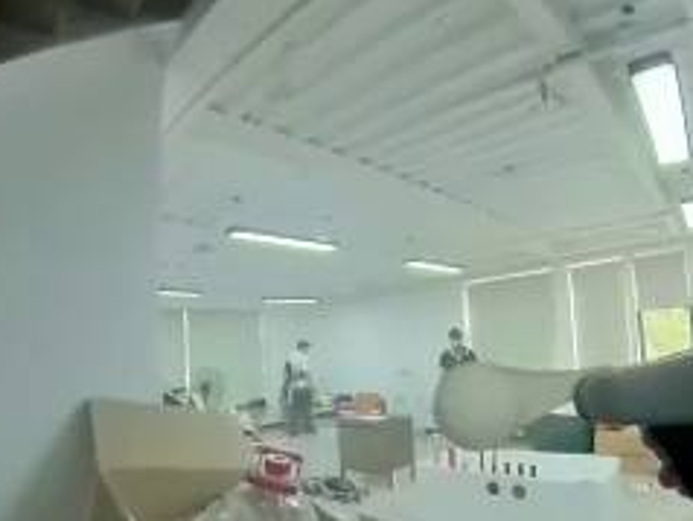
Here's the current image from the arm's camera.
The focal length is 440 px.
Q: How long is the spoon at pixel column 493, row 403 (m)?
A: 0.060m
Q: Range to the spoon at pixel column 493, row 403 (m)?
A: 0.216m
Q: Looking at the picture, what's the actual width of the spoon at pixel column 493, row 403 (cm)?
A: 4.0cm
